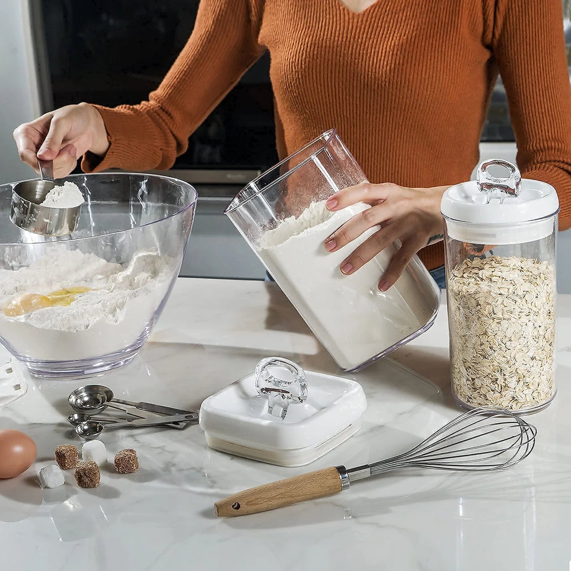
the square clear storage container longest visible dimension:
20.7 cm
the square clear storage container_width:
10.9 cm
the wire whisk at (434,452) vs the white square lid at (298,420) (larger):
the wire whisk
